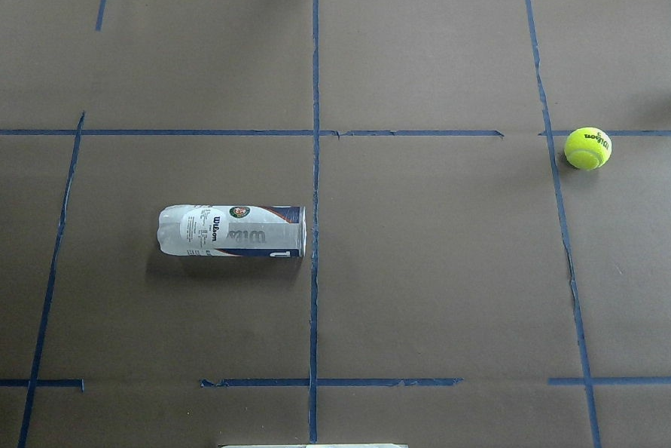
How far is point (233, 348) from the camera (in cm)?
77.0
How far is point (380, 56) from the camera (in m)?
0.953
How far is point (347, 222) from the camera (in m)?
0.840
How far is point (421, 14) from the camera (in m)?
0.986
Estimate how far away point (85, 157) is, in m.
0.877
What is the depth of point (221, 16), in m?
0.980
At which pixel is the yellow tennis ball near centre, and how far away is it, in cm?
(588, 148), 82.4 cm
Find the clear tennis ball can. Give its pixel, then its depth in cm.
(184, 229), 76.2 cm
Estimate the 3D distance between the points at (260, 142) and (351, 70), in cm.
21.3
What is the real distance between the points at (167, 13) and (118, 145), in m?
0.276
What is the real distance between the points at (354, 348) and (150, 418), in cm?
30.1
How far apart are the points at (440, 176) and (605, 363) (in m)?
0.366
